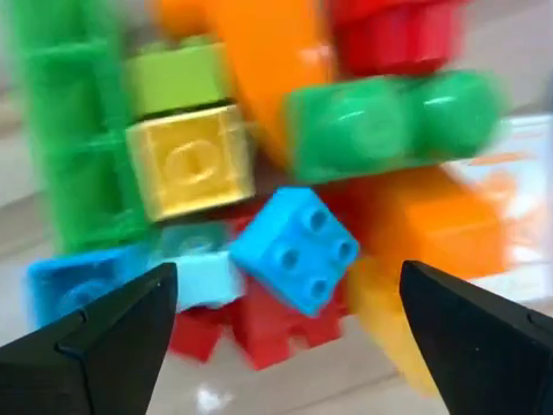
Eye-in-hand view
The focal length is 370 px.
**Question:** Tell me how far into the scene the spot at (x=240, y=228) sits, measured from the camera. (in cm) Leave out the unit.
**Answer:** 13.7

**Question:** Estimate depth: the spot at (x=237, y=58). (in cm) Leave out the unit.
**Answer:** 12.8

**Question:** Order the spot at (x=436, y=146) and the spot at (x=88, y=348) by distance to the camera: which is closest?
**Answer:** spot at (x=88, y=348)

